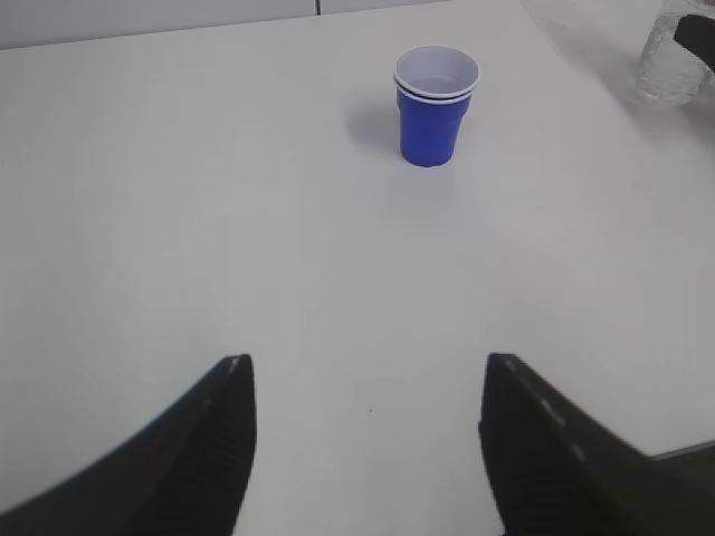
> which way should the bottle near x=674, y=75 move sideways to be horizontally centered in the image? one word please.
left
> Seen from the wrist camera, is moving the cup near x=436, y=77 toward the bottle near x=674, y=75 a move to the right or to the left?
right
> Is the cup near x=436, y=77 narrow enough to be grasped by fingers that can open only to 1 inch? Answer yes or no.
no
